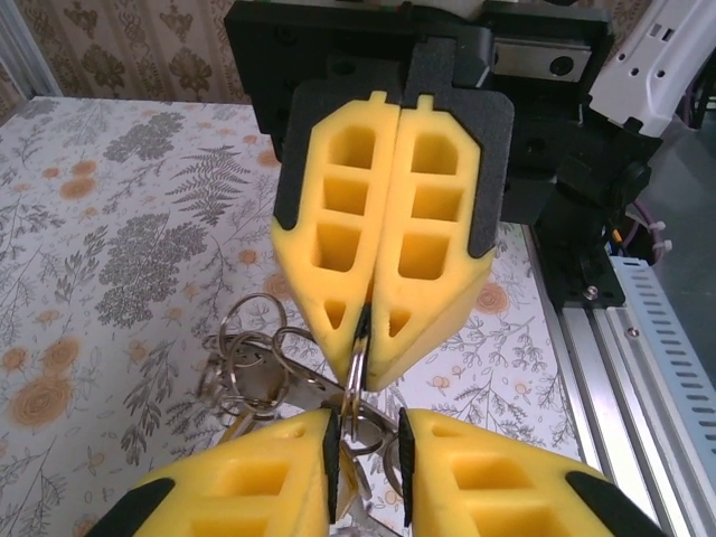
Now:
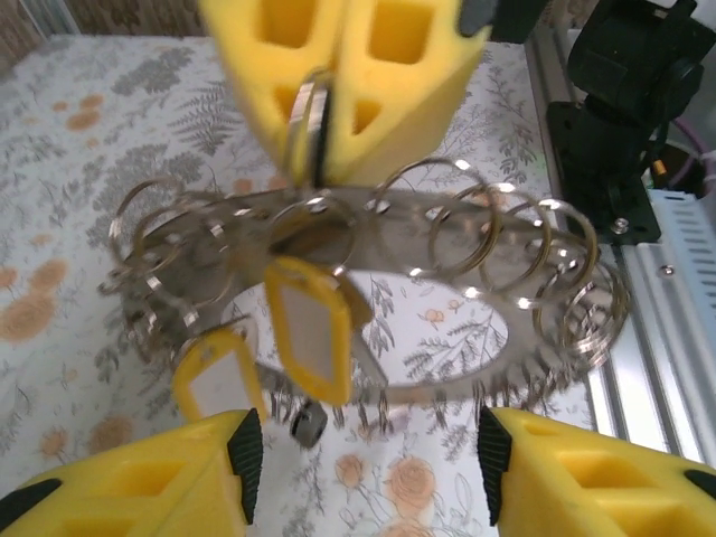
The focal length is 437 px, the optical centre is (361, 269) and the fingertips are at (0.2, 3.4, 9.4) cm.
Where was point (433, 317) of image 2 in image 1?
[440, 383]
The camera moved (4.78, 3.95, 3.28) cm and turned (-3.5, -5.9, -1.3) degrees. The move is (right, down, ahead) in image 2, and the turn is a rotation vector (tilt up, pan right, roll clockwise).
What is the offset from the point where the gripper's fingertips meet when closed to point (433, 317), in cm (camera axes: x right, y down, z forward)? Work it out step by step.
Same point in image 1: (440, 383)
Lens distortion: small
Corrected for the turn = (440, 383) rotated by (3.5, 5.9, 1.3) degrees = (484, 360)
Parallax in x = 484 - 433 = 51 px
Pixels from centre = 484 - 361 = 123 px
Depth = (focal length · move right - pixels from centre · move ahead) / parallax = (437 · 4.78 - 123 · 3.28) / 51 = (2088.86 - 403.44) / 51 = 1685.42 / 51 = 33.0 cm
Right of the camera = (x - centre x) · depth / focal length = (433 - 361) · 33.0 / 437 = 5.4 cm
Down from the camera = (y - centre y) · depth / focal length = (317 - 269) · 33.0 / 437 = 3.6 cm
From the fingertips = (right, down, depth) - fingertips = (5.4, 3.6, 33.0) - (0.2, 3.4, 9.4) = (5.2, 0.2, 23.6) cm
Would the fingertips close on that exact spot? no
